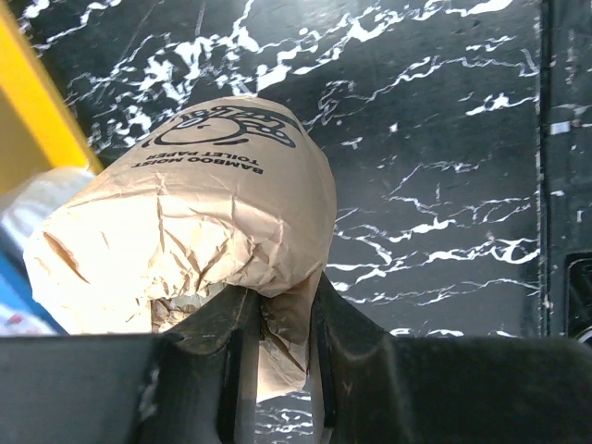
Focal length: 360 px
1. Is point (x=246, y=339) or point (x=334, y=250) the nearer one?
Point (x=246, y=339).
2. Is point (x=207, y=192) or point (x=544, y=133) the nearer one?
Point (x=207, y=192).
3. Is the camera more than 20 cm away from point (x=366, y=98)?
Yes.
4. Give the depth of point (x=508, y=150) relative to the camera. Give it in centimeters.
About 27.0 cm.
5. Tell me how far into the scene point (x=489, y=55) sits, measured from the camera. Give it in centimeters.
About 24.1 cm.
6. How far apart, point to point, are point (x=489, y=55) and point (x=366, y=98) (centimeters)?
About 8.5 cm.
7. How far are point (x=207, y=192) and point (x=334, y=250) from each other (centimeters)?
About 27.7 cm.
